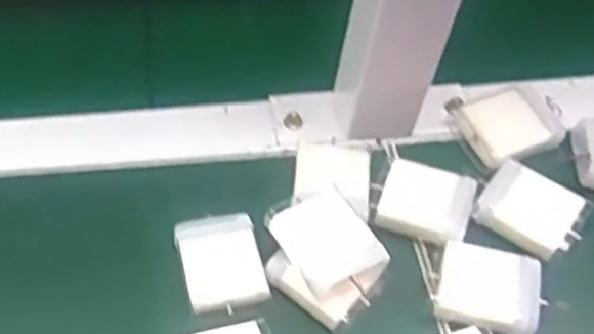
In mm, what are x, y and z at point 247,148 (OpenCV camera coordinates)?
(-30, -11, 466)

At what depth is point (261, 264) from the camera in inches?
15.89

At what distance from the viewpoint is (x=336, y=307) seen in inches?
15.27

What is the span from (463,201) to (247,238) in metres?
0.117

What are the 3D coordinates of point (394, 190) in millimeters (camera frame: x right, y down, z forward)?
(52, 13, 438)

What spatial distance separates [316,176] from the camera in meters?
0.434

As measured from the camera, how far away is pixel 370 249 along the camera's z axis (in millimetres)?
393

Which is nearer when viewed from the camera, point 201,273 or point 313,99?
point 201,273

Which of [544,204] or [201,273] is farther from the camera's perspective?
[544,204]

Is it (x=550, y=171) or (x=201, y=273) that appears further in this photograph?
(x=550, y=171)

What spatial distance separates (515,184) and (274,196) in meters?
0.129

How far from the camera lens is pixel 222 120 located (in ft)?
1.566

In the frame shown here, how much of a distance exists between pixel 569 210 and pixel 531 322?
0.246 ft

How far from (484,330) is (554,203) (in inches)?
3.60

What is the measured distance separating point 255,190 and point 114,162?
0.086 meters

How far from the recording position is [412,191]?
17.24 inches

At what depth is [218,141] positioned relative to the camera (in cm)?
46.9

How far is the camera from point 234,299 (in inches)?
15.43

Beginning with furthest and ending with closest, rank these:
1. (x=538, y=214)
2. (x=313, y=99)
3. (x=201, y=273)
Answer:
(x=313, y=99), (x=538, y=214), (x=201, y=273)

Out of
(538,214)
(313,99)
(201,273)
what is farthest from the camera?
(313,99)

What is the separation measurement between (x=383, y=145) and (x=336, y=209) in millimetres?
83

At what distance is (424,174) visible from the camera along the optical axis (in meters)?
0.445

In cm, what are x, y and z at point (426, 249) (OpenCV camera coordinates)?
(6.8, 4.5, 43.5)
